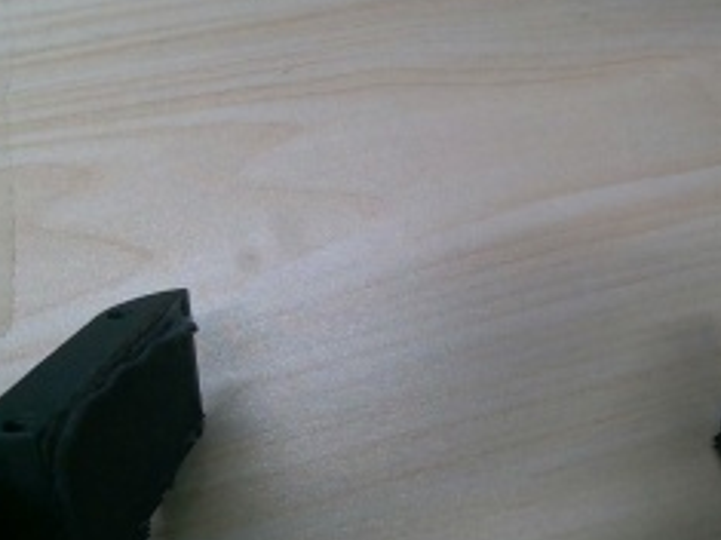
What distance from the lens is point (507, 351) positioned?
109mm

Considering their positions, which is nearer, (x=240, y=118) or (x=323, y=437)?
(x=323, y=437)

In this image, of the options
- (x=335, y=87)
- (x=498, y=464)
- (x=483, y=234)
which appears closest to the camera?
(x=498, y=464)

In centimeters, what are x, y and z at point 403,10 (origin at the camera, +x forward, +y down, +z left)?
(15.1, -5.8, -1.0)

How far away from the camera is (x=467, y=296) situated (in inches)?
4.49

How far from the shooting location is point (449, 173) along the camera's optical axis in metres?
0.128

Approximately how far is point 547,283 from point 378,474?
44 millimetres

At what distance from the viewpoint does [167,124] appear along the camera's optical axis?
0.453 ft

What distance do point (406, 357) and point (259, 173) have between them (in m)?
0.047

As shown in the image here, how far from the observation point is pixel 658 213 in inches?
4.73

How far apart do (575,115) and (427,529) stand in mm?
86

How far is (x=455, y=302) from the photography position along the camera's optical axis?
114 millimetres

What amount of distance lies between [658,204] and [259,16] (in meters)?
0.095

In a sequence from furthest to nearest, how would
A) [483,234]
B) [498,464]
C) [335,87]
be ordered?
1. [335,87]
2. [483,234]
3. [498,464]

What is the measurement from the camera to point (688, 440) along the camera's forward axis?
0.325 ft

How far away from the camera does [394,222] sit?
123 millimetres

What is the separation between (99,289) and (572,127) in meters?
0.094

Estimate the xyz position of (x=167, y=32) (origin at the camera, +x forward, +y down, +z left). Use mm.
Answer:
(152, -52, 42)

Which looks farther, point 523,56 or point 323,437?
point 523,56

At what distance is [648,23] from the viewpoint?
0.145m

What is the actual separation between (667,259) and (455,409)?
0.156 ft

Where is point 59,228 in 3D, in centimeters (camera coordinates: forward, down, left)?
(12.7, -0.7, 5.5)

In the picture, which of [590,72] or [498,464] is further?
[590,72]
